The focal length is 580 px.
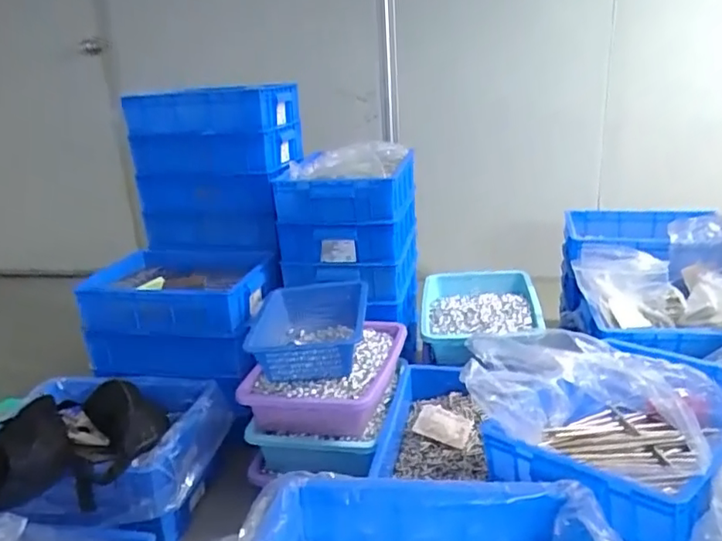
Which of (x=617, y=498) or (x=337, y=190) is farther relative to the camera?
(x=337, y=190)

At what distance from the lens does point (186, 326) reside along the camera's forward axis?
128.6cm

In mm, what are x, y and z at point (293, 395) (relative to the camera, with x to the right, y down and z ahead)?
(-133, 246, 1136)

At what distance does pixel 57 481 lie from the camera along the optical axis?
103.5cm

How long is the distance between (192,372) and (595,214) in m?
1.176

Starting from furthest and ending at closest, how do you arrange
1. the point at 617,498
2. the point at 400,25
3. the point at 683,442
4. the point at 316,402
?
1. the point at 400,25
2. the point at 316,402
3. the point at 683,442
4. the point at 617,498

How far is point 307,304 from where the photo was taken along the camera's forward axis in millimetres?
1373

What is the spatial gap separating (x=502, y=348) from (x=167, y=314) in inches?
29.02

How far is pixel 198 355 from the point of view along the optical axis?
1.276 m

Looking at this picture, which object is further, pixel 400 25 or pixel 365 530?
pixel 400 25

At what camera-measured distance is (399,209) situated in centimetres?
134.9

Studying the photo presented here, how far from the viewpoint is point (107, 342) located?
4.369ft

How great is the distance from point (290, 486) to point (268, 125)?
1.045 metres

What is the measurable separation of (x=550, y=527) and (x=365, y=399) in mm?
405

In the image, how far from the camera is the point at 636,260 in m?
1.283

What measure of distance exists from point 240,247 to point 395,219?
429mm

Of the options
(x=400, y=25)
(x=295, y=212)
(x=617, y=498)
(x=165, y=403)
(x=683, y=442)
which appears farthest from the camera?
(x=400, y=25)

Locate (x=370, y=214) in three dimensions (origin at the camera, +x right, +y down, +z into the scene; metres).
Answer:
(0.022, -0.126, 1.293)

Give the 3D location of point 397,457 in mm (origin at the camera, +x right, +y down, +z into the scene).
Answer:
(72, 367, 1133)

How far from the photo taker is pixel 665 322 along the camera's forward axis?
121.1cm

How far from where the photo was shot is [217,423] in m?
1.288

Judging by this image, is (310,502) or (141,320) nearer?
(310,502)

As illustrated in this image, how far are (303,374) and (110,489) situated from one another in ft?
1.325
